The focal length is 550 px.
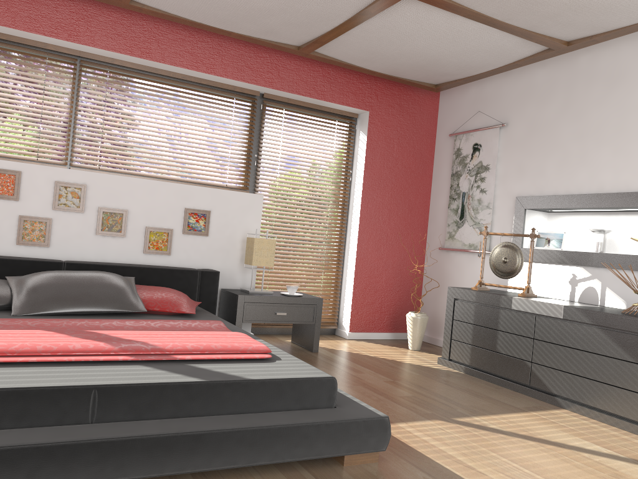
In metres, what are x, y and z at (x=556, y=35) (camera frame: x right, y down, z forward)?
(1.59, -1.37, 3.70)

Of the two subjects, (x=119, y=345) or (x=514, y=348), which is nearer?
(x=119, y=345)

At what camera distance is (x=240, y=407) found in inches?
80.7

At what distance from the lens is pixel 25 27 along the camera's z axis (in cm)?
378

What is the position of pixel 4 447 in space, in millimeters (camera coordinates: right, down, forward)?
(-893, 589, 1566)

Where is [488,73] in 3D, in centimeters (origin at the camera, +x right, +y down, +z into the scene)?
(138, -136, 452)

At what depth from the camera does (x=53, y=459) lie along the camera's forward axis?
5.31 feet

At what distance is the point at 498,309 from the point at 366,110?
7.31ft

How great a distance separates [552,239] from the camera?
430 cm

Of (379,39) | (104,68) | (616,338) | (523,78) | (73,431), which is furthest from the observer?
(523,78)

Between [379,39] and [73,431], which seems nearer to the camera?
[73,431]

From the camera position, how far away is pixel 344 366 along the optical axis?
3895 mm

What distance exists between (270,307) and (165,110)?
5.86ft

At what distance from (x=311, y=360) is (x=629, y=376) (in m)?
2.00

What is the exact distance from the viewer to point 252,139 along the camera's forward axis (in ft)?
15.6

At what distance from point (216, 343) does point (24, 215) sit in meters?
2.09

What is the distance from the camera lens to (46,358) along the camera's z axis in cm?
202

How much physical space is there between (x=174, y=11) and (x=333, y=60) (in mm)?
1324

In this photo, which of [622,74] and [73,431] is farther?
[622,74]

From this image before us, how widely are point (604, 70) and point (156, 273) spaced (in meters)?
3.48

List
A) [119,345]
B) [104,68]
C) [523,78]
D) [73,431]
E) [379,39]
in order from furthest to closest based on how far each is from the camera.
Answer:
[523,78] → [104,68] → [379,39] → [119,345] → [73,431]

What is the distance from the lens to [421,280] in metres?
5.44

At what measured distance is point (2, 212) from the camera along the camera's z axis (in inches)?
144
